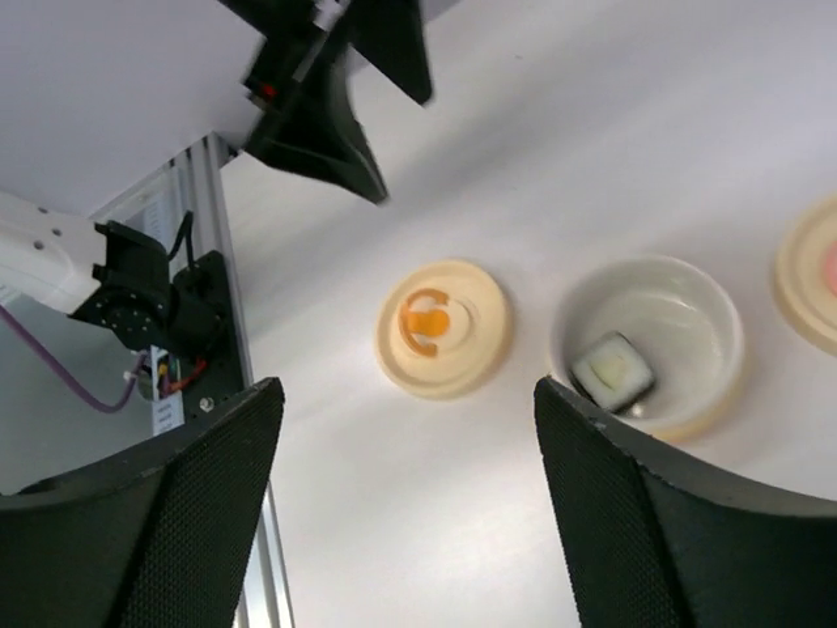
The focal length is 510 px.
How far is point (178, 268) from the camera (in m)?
0.61
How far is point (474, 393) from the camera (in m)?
0.40
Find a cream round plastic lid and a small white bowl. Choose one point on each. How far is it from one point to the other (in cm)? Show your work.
Cream round plastic lid: at (442, 334), depth ≈ 40.7 cm
Small white bowl: at (670, 308), depth ≈ 35.1 cm
Difference in the image plane ≈ 15.6 cm
Depth difference = 40.7 − 35.1 = 5.6 cm
Straight-line distance = √(difference in the image plane² + depth difference²) = √(15.6² + 5.6²) = 16.6 cm
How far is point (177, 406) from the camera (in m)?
0.52
